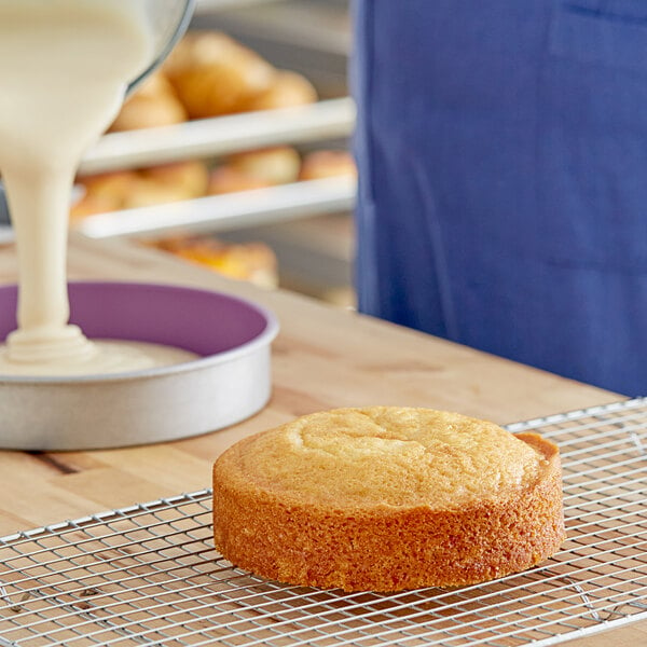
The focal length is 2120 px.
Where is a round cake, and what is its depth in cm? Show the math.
Pixel: (388, 500)
Opposite edges: (214, 504), (560, 497)
Apparent size = sqrt((560 - 214)^2 + (504 - 497)^2) = 346 px
Actual size ≈ 19.8 cm
Depth = focal length * actual size / apparent size = 2120 * 19.8 / 346 = 121.3 cm
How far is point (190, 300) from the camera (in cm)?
164.6
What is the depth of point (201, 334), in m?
1.644
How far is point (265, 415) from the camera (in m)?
1.542
